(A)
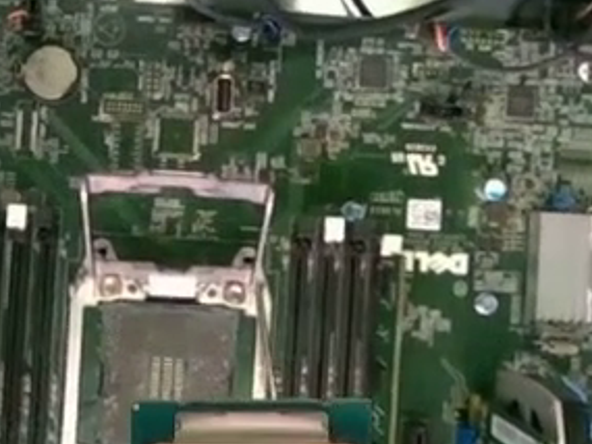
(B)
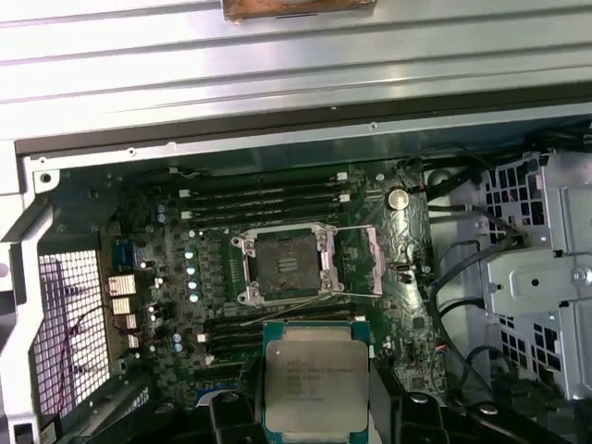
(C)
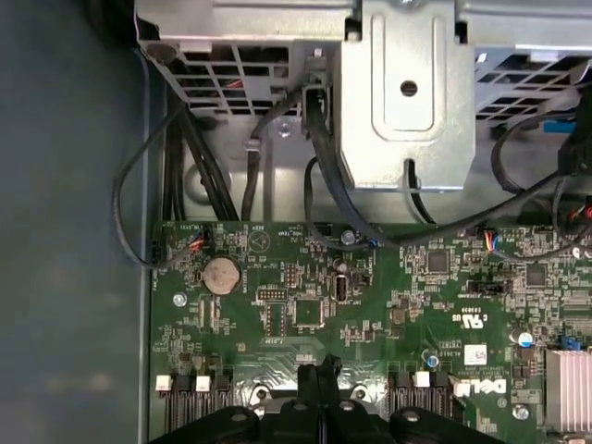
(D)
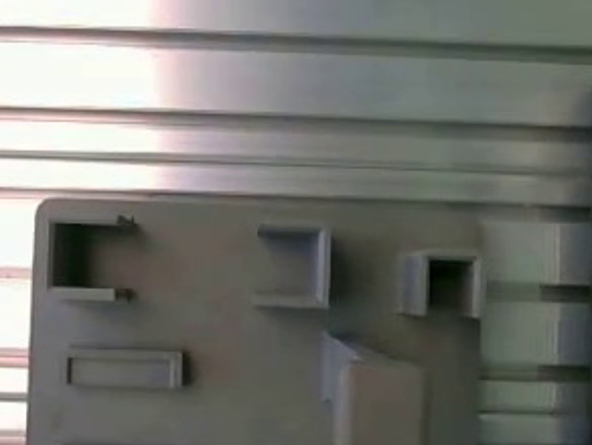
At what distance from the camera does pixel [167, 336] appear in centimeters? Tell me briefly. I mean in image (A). Approximately 31.0 centimeters.
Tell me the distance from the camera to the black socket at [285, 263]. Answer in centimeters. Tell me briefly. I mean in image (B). Its depth is about 35.5 centimeters.
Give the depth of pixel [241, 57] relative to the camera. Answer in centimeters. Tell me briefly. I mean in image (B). About 37.8 centimeters from the camera.
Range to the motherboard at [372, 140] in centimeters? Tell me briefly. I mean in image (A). The camera is 32.2 centimeters from the motherboard at [372, 140].
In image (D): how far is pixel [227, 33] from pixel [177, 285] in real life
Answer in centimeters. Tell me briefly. I'd say 12.6 centimeters.
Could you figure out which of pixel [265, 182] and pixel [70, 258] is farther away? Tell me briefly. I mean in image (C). Pixel [265, 182] is the farther one.
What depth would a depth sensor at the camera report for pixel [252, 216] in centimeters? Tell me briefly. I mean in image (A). Around 31.6 centimeters.
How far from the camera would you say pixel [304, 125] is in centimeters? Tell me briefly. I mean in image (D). Roughly 40.1 centimeters from the viewpoint.
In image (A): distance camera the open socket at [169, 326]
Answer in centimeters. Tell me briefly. Its depth is about 31.0 centimeters.
